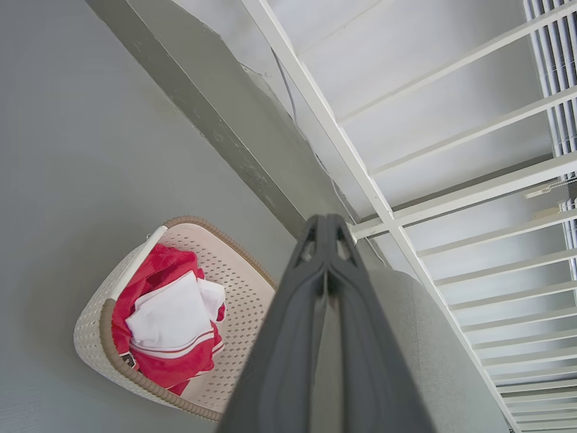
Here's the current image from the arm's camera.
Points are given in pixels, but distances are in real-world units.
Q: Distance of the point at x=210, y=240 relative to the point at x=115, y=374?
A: Around 21.4 centimeters.
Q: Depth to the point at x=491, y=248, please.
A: Somewhere near 102.1 centimeters.
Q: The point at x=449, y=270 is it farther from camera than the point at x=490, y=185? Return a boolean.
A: true
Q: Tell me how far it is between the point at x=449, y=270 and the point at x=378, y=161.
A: About 57.1 centimeters apart.
